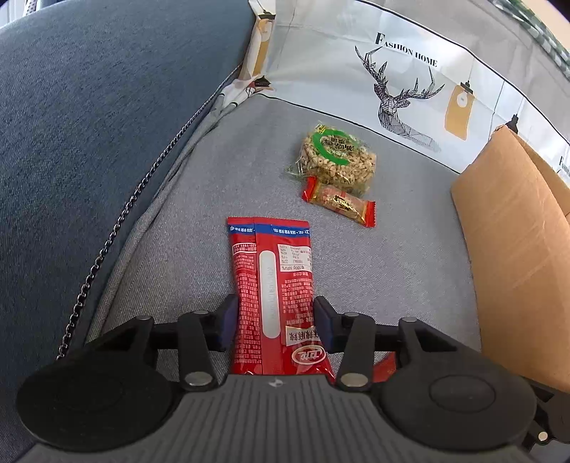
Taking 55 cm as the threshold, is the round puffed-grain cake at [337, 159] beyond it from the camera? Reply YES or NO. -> NO
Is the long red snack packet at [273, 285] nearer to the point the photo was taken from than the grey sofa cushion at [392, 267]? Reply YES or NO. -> YES
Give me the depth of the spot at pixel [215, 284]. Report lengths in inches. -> approx. 6.8 in
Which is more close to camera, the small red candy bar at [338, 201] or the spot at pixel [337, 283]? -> the spot at pixel [337, 283]
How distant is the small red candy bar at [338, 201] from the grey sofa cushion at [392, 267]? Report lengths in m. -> approx. 0.075 m
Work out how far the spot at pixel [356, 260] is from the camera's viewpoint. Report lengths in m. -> approx. 0.210 m
